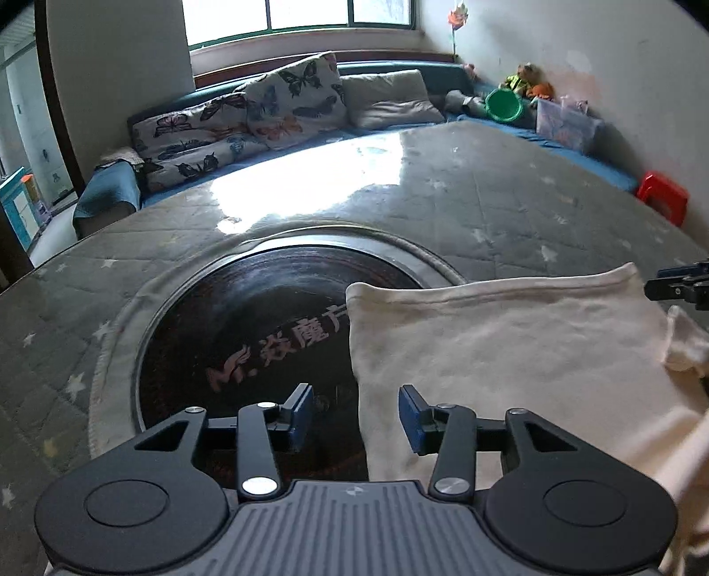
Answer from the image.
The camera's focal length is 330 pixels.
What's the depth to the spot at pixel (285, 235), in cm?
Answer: 30.6 centimetres.
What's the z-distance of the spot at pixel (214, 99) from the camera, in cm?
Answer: 125.0 centimetres.
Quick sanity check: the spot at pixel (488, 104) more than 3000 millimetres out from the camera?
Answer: No.
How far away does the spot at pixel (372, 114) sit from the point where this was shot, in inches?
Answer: 60.6 inches.
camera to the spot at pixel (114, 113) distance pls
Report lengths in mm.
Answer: 1122 millimetres.
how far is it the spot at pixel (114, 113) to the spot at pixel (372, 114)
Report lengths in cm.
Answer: 141.1 centimetres.
